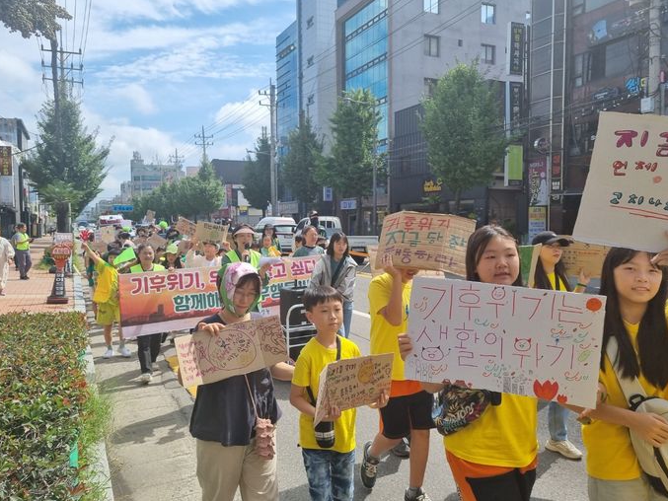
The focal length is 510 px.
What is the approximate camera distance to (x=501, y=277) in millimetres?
2405

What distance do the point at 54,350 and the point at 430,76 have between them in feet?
138

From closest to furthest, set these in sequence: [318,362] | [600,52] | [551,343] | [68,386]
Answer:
[551,343], [318,362], [68,386], [600,52]

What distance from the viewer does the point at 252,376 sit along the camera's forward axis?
2777 millimetres

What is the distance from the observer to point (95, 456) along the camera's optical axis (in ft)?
11.8

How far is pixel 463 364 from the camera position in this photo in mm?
2243

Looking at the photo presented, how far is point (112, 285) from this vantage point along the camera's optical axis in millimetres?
7501

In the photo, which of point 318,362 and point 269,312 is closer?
point 318,362

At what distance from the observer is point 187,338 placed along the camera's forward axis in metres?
2.68

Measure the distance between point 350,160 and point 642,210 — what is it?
33.6 metres

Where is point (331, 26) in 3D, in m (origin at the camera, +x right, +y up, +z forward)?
(-0.35, 26.12, 59.46)

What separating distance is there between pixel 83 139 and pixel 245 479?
98.4 ft

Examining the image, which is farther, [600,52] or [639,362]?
[600,52]

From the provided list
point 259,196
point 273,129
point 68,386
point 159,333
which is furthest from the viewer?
point 259,196

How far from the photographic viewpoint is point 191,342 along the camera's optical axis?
2643 millimetres

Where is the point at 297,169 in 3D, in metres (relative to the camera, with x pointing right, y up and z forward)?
(-3.05, 6.79, 42.66)

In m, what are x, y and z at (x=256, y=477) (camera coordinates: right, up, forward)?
(-0.41, -1.21, 2.73)

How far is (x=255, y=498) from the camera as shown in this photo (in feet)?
8.92

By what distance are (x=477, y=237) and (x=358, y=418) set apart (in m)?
3.25

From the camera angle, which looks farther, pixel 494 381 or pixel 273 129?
pixel 273 129

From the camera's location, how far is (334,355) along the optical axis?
2952mm

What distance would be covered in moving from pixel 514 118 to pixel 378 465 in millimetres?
29386

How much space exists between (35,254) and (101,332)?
786 inches
